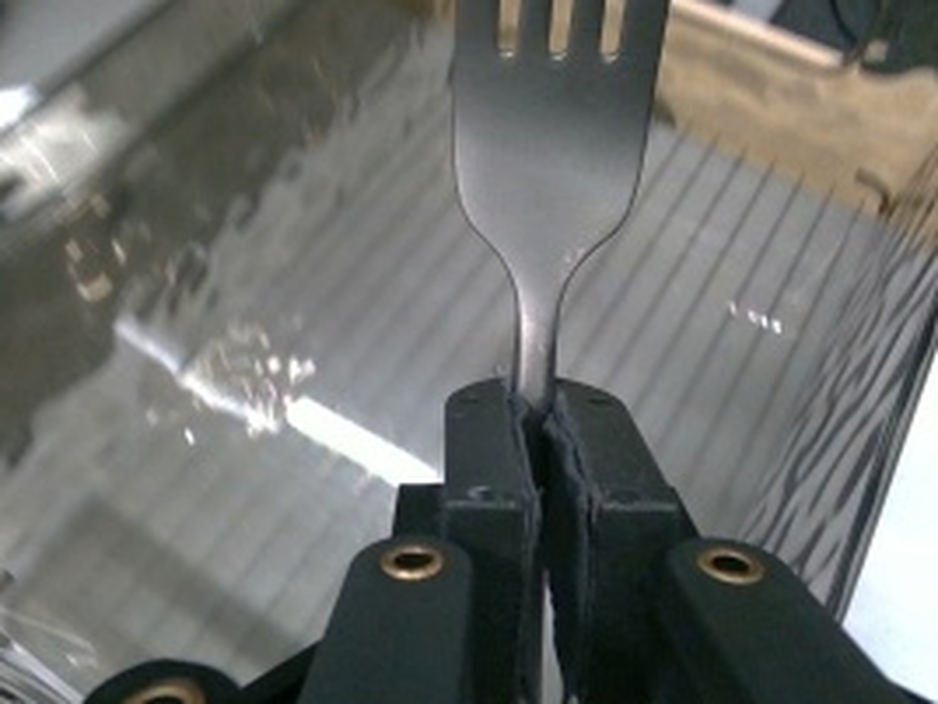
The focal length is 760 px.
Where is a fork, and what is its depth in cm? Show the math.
Pixel: (554, 138)
Opposite edges: (458, 179), (636, 187)
Size in the image = √((636 − 458)² + (187 − 179)²) = 178 px
True size ≈ 2.1 cm
Depth = focal length × true size / size in the image = 760 × 2.1 / 178 = 9.0 cm
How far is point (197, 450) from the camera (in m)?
0.201
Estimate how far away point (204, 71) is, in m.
0.192
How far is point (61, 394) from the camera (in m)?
0.206
